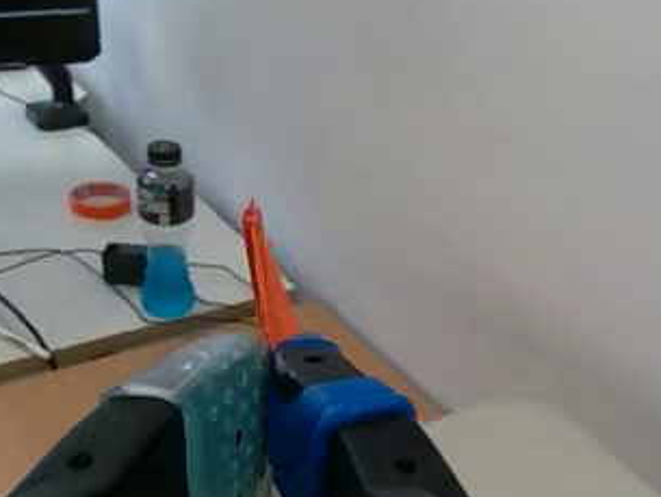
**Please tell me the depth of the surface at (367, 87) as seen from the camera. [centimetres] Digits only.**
100.7

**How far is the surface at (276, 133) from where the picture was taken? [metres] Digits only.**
1.192

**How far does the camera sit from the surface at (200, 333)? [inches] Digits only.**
42.8

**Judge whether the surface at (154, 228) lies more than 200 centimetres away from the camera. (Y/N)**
N.

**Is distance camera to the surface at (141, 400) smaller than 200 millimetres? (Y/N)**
Y.

